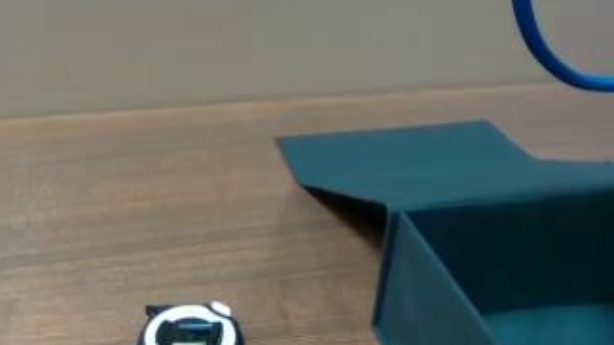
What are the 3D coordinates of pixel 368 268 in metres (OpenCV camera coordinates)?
(0.037, 0.061, 0.402)

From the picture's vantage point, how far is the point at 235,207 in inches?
17.94

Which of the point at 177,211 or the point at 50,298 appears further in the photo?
the point at 177,211

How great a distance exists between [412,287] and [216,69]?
1.197ft

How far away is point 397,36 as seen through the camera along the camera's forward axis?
0.638 m

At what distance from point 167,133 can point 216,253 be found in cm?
19.2

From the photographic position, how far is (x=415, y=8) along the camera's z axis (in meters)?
0.628

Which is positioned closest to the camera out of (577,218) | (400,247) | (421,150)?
(400,247)

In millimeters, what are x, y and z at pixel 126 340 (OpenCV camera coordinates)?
(-101, 94, 329)

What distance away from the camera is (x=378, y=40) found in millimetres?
636

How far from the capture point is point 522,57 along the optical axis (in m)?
0.686

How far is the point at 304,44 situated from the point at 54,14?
0.239 meters

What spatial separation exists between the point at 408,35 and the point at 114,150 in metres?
0.311

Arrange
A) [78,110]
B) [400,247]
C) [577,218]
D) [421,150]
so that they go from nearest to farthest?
[400,247] → [577,218] → [421,150] → [78,110]

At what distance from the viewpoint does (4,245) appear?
39.6cm

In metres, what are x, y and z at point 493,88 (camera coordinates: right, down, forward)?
(0.187, -0.086, 0.685)

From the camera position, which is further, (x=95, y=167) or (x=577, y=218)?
(x=95, y=167)

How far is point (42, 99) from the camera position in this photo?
0.575m

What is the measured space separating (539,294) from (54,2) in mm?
450

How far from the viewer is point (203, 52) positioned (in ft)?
1.947

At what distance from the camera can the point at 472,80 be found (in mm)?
687

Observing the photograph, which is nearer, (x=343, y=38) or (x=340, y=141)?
(x=340, y=141)

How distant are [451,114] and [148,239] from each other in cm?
33.3
